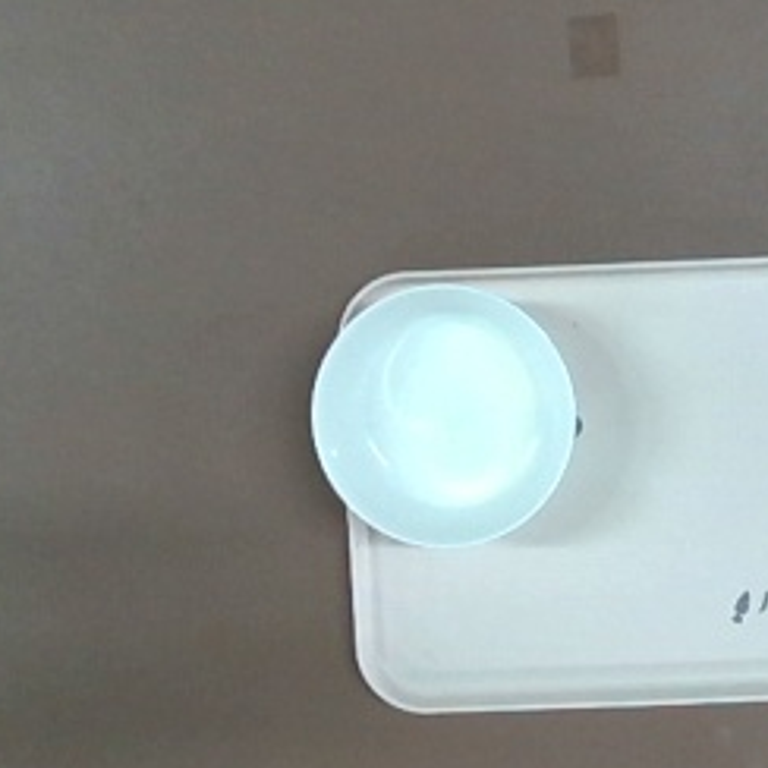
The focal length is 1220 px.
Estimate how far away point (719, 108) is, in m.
0.589
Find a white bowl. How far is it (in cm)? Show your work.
Position in the image: (442, 391)
Edge pixels: (313, 417), (574, 417)
Size in pixels = 574 - 313 = 261 px
Actual size ≈ 11.9 cm
Distance = focal length × actual size / size in pixels = 1220 × 11.9 / 261 = 55.6 cm
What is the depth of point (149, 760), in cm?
62.1
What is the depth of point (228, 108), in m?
0.593
